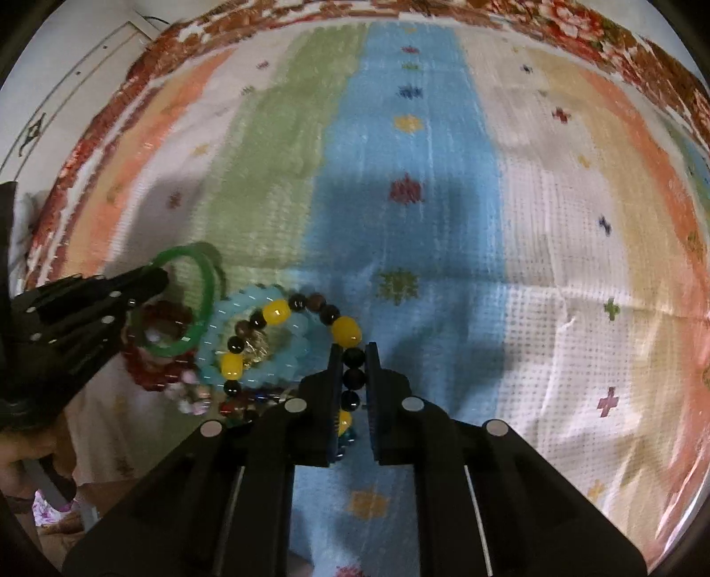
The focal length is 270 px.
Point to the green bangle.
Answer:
(206, 284)

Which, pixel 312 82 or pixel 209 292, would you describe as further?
pixel 312 82

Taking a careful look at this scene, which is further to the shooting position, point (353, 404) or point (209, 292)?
point (209, 292)

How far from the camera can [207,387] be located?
0.139 metres

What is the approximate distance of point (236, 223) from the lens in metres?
0.170

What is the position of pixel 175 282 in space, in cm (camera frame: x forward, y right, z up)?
(16.5, -12.8, 0.3)

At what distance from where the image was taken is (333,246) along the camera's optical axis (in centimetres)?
15.2

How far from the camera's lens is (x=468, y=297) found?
13.1 cm

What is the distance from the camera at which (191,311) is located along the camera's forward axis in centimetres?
15.7

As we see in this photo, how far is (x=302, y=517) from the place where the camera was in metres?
0.109

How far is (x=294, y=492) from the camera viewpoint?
0.114 meters

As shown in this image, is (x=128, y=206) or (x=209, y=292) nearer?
(x=209, y=292)

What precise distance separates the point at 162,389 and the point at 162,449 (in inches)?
1.90

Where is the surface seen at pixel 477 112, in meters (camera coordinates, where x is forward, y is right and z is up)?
(0.170, 0.099, 0.141)

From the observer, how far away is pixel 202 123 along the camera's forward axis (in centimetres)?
22.5

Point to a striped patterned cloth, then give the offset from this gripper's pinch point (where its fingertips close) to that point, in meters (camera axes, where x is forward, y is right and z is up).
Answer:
(422, 177), offset (0.027, 0.041, 0.105)

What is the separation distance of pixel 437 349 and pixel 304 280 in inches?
3.13

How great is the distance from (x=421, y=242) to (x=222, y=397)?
0.474 feet

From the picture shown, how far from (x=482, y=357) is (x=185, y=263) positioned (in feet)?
0.649
